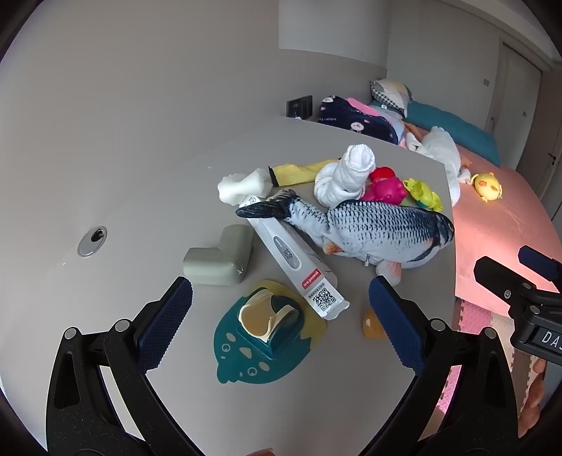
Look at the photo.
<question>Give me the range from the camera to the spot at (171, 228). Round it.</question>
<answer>roughly 10 inches</answer>
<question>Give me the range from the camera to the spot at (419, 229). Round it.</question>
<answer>roughly 8 inches</answer>
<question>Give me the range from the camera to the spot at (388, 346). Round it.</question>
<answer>roughly 6 inches</answer>
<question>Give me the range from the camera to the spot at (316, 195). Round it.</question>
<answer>roughly 11 inches</answer>
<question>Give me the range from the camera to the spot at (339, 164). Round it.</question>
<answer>roughly 9 inches</answer>
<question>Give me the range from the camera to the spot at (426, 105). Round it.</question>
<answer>roughly 59 inches</answer>
